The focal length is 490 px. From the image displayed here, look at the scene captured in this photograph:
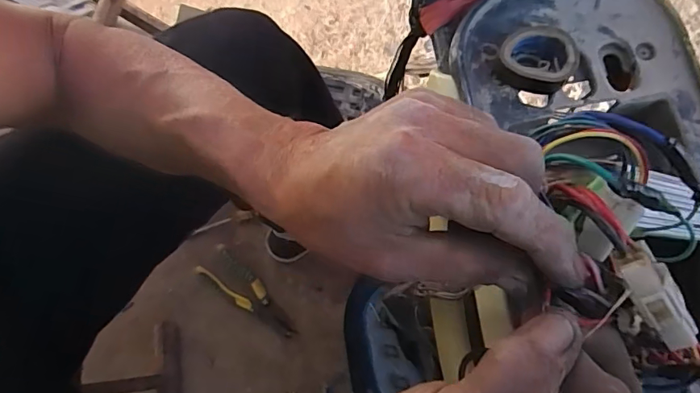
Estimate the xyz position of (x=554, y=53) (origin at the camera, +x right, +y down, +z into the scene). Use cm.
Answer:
(13.2, -9.2, 31.3)

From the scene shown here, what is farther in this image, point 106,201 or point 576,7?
point 106,201

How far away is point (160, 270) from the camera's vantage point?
0.863m

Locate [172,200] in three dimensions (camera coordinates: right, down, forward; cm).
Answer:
(-19.8, 0.5, 54.4)

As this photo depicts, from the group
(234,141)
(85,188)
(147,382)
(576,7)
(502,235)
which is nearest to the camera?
(502,235)

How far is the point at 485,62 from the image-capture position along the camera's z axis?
1.047 feet

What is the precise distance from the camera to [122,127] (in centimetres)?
31.3

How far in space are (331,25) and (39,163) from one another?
0.696 m

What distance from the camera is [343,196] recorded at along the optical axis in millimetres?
201

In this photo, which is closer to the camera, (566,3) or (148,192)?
(566,3)

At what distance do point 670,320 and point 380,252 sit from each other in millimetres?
114

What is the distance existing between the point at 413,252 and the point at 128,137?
211mm

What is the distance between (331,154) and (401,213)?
0.138 feet

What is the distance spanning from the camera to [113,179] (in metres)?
0.517

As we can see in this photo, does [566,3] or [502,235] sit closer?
[502,235]

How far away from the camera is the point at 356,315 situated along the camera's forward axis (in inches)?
20.94

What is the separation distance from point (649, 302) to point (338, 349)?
0.660 metres

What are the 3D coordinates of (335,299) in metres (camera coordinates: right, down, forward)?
(-0.025, 0.174, 0.822)

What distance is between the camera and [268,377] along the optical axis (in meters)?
0.795

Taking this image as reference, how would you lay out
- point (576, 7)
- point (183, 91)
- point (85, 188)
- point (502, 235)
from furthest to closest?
point (85, 188) > point (576, 7) > point (183, 91) > point (502, 235)

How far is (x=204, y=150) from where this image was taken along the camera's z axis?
0.268 metres

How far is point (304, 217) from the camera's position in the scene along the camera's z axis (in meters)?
0.221
